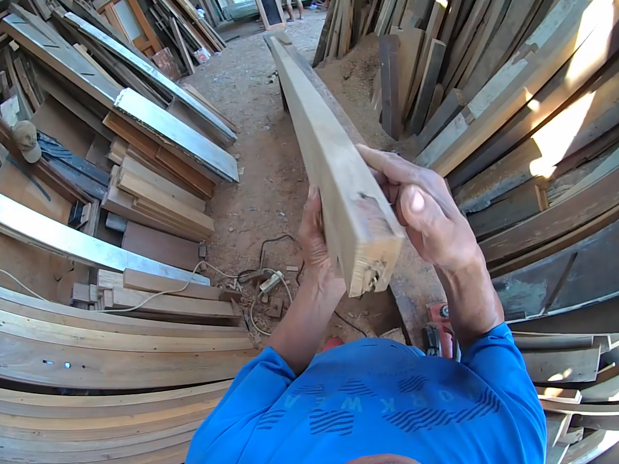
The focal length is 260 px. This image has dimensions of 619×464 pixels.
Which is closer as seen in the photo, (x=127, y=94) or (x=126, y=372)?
(x=126, y=372)

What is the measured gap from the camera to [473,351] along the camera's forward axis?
0.919 ft

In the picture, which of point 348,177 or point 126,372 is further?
point 126,372

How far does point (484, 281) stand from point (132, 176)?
1.752m

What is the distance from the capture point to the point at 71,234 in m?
0.969

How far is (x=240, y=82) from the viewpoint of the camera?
2.859 m

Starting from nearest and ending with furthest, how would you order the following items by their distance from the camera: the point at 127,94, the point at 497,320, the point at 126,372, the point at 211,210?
the point at 497,320 < the point at 126,372 < the point at 127,94 < the point at 211,210

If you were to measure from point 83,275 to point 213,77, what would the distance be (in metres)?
3.310

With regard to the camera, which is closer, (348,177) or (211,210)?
(348,177)

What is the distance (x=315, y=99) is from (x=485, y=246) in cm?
104.0

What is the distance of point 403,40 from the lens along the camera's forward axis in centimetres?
120.0

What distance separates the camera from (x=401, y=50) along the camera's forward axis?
1.257m

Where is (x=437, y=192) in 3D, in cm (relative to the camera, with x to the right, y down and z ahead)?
(11.3, -3.5, 20.6)

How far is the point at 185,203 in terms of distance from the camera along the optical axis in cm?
170.6

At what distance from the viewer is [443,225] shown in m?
0.178

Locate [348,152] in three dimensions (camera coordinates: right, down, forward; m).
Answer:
(0.039, -0.080, 0.250)

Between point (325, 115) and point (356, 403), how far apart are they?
0.364m

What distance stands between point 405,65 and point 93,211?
7.120 ft

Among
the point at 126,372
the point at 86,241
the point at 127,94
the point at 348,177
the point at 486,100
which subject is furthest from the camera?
the point at 127,94

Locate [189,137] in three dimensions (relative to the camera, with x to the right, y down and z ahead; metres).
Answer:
(-0.867, -0.695, 1.656)

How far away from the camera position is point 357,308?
4.744 feet

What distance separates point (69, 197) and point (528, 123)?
2.307 metres

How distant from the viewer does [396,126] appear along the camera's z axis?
155.7cm
